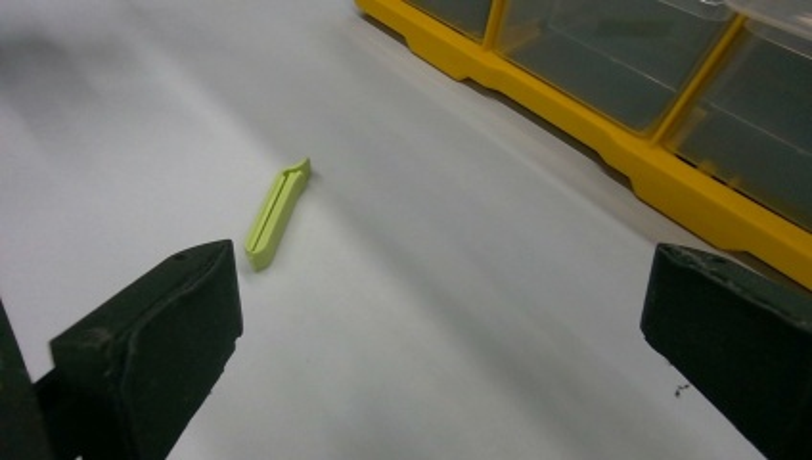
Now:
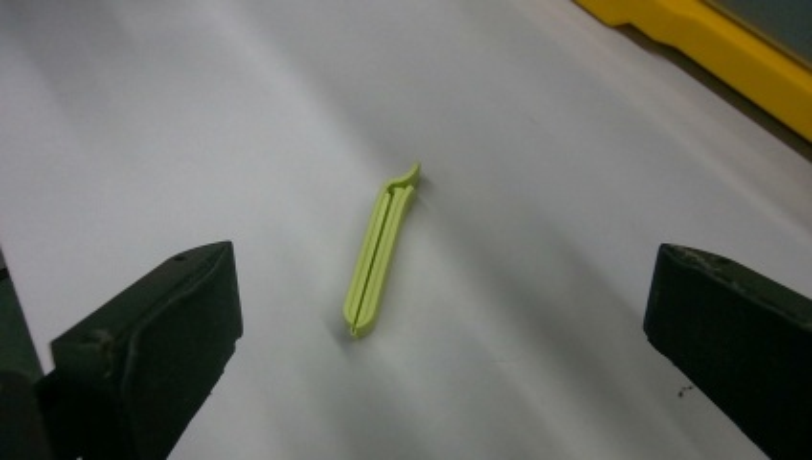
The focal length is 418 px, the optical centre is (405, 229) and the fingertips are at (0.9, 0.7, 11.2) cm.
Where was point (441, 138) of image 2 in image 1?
[328, 147]
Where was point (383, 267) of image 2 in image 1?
[276, 218]
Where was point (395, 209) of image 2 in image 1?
[288, 185]
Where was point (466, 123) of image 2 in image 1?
[348, 137]
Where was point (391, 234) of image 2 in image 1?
[283, 199]
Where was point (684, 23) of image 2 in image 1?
[497, 73]
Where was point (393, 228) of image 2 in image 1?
[285, 196]
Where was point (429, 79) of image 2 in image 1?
[322, 110]
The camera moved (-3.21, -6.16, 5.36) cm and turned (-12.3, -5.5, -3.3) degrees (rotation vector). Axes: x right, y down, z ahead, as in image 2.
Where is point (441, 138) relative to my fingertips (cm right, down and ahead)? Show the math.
In image 1: (328, 147)
Lens distortion: small
Without the rotation = (328, 147) rotated by (12.3, 5.5, 3.3) degrees = (373, 46)
Parallax in y = 46 - 138 = -92 px
Pixels from centre = 46 - 229 = -183 px
Depth = (focal length * move down - pixels from centre * move ahead) / parallax = (418 * (-6.16) - (-183) * 5.36) / (-92) = (-2574.88 - (-980.88)) / (-92) = -1594 / (-92) = 17.3 cm
Right of the camera = (x - centre x) * depth / focal length = (441 - 405) * 17.3 / 418 = 1.5 cm
Down from the camera = (y - centre y) * depth / focal length = (138 - 229) * 17.3 / 418 = -3.8 cm
Offset = (right, down, depth) - fingertips = (1.5, -3.8, 17.3) - (0.9, 0.7, 11.2) = (0.6, -4.5, 6.1) cm
Would closing now pinch that exact spot? no
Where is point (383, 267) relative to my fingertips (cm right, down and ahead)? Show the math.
In image 1: (276, 218)
Lens distortion: small
Without the rotation = (276, 218) rotated by (12.3, 5.5, 3.3) degrees = (319, 121)
Parallax in y = 121 - 267 = -146 px
Pixels from centre = 121 - 229 = -108 px
Depth = (focal length * move down - pixels from centre * move ahead) / parallax = (418 * (-6.16) - (-108) * 5.36) / (-146) = (-2574.88 - (-578.88)) / (-146) = -1996 / (-146) = 13.7 cm
Right of the camera = (x - centre x) * depth / focal length = (383 - 405) * 13.7 / 418 = -0.7 cm
Down from the camera = (y - centre y) * depth / focal length = (267 - 229) * 13.7 / 418 = 1.2 cm
Offset = (right, down, depth) - fingertips = (-0.7, 1.2, 13.7) - (0.9, 0.7, 11.2) = (-1.6, 0.5, 2.5) cm
Would closing now pinch that exact spot? no
